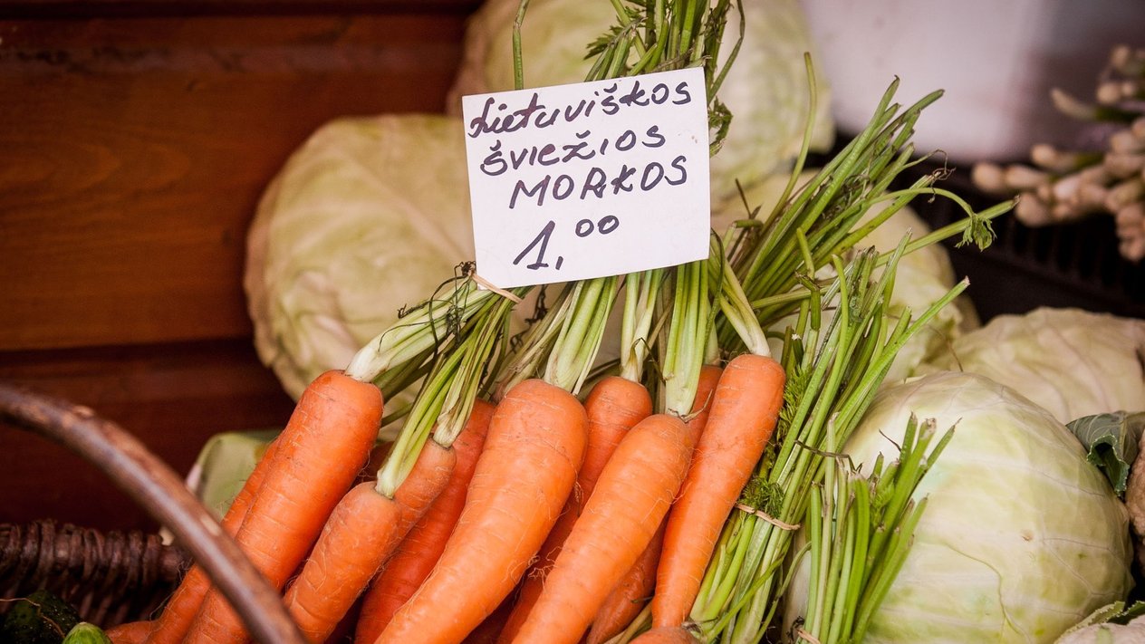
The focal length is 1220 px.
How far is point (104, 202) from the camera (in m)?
0.888
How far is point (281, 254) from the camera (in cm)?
87.9
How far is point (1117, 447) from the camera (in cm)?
62.2
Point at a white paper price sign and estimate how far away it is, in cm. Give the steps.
Position in the image: (589, 177)
Opposite edges: (472, 206), (706, 149)
Span in pixels = √((706 − 472)² + (206 − 149)²) = 241 px
Real span ≈ 12.1 cm
Depth = focal length × real span / span in pixels = 1220 × 12.1 / 241 = 61.3 cm
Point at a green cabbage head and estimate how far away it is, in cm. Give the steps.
Position in the image: (994, 519)
Opposite edges: (928, 375), (1053, 639)
Span in pixels = √((1053 − 928)² + (639 − 375)²) = 292 px
Real span ≈ 14.0 cm
Depth = focal length × real span / span in pixels = 1220 × 14.0 / 292 = 58.5 cm
